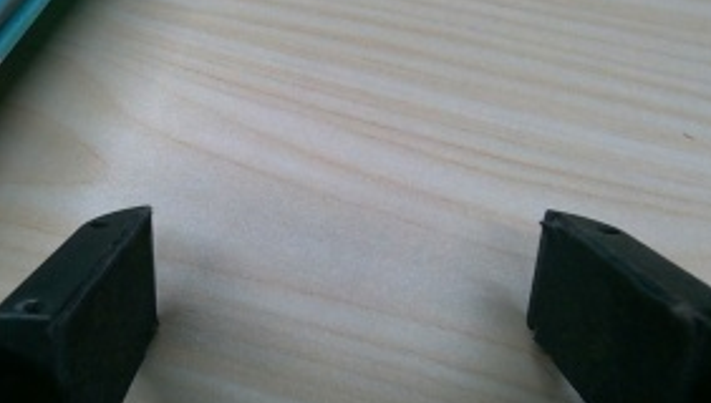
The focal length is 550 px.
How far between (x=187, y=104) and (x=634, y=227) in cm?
10.1

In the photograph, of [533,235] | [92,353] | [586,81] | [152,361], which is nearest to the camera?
[92,353]

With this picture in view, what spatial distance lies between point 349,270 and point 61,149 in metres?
0.070

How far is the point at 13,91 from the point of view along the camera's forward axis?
0.404ft

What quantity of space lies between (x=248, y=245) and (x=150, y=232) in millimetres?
29

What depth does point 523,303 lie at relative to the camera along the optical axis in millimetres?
110

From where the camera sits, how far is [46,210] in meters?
0.108

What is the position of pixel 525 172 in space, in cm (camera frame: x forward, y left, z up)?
(12.5, -3.7, 0.6)

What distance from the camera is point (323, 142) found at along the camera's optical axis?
0.408 feet

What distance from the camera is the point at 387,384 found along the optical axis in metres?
0.099

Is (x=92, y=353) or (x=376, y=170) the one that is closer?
(x=92, y=353)

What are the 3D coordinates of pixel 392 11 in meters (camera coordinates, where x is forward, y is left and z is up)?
(0.149, -0.009, 0.051)

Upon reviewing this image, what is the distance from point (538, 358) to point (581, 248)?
0.033 metres

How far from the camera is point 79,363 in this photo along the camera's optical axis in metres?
0.060

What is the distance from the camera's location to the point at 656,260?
0.077 m

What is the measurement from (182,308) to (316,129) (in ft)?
0.165

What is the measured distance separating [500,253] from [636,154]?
43 mm

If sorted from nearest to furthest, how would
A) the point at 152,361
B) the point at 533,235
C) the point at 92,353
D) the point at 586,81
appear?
the point at 92,353 < the point at 152,361 < the point at 533,235 < the point at 586,81

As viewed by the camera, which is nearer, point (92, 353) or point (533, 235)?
point (92, 353)

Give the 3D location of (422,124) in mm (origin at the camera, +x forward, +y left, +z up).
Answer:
(130, -15, 18)

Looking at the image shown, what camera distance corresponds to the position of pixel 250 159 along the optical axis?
0.394 ft

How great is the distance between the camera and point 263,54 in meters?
0.136

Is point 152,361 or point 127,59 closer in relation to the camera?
point 152,361
